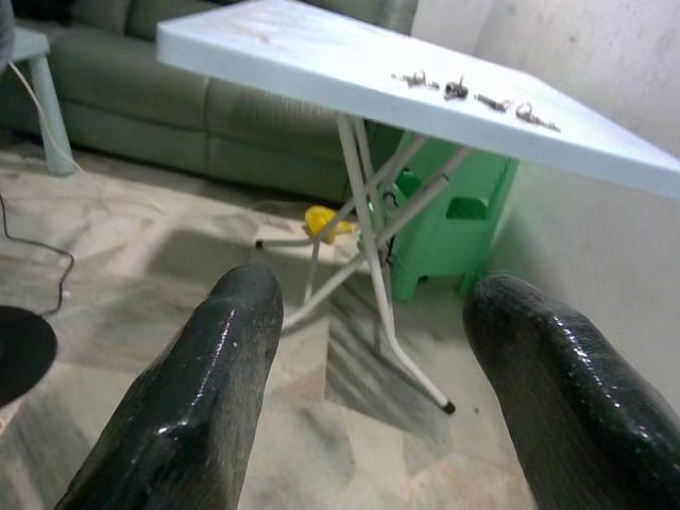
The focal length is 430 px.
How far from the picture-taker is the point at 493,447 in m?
1.02

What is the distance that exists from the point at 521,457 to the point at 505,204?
55.54 inches

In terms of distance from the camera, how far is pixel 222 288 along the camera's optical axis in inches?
3.26

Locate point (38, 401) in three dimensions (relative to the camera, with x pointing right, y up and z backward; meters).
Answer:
(-0.590, -0.278, -0.837)

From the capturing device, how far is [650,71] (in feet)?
3.03

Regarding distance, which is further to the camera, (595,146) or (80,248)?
(80,248)

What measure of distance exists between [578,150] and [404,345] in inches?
29.39

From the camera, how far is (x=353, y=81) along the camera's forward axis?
1.841 feet

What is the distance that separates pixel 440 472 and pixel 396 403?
0.18m

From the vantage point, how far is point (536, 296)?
0.271ft

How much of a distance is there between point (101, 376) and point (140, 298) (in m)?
0.24

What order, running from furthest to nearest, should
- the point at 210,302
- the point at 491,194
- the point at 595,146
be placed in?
1. the point at 491,194
2. the point at 595,146
3. the point at 210,302

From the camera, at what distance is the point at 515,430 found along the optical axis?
0.260 ft

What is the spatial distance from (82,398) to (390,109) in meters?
0.80

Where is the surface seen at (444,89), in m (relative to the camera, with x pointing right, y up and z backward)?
(0.155, 0.256, -0.657)

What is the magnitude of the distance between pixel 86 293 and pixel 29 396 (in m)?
0.29

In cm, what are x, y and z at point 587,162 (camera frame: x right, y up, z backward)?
(34.5, 13.5, -60.8)

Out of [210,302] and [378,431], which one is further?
[378,431]

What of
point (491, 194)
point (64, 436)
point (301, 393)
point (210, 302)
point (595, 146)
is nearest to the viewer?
point (210, 302)

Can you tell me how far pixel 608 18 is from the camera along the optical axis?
110.0 centimetres

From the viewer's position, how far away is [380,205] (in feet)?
3.62

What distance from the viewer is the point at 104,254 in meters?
1.18

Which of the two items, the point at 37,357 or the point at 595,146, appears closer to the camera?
the point at 595,146
